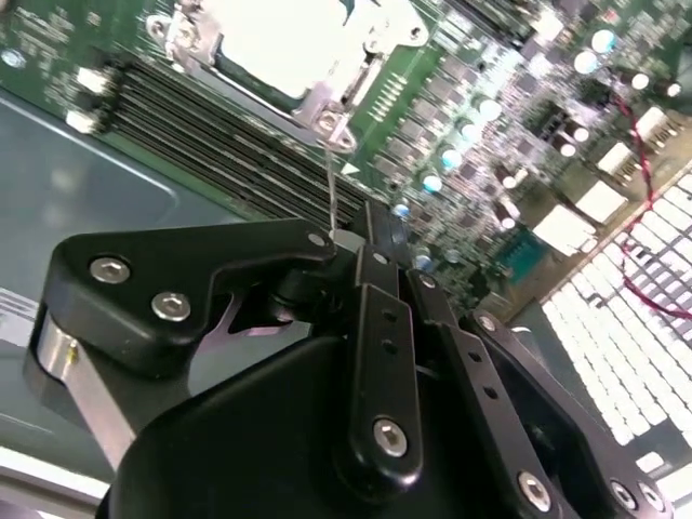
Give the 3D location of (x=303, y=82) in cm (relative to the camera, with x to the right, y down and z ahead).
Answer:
(-1.8, -7.5, 18.5)

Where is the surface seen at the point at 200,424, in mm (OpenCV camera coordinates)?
(-21, 24, 62)

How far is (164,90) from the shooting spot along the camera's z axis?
0.192 m

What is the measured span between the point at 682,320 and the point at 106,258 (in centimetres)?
17.0

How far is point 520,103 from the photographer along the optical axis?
19.2cm

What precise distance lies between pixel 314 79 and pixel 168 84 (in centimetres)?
6.7

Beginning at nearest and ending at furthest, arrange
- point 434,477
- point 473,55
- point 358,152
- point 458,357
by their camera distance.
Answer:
point 434,477
point 458,357
point 473,55
point 358,152

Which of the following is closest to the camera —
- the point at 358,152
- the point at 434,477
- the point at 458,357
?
the point at 434,477

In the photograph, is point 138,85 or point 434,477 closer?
point 434,477

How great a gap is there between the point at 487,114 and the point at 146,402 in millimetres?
175

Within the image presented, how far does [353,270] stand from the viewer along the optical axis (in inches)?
4.57

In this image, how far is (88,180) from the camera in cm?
20.1

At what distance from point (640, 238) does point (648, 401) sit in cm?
6.7

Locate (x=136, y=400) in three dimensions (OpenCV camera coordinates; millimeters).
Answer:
(-34, 23, 69)

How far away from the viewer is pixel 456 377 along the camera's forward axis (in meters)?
0.087

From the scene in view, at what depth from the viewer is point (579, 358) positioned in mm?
172

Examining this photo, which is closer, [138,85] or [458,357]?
[458,357]

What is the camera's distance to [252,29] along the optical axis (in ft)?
0.571

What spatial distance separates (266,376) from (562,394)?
2.90 inches

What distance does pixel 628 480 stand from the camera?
8.3 centimetres

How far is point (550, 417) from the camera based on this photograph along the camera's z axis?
3.79 inches
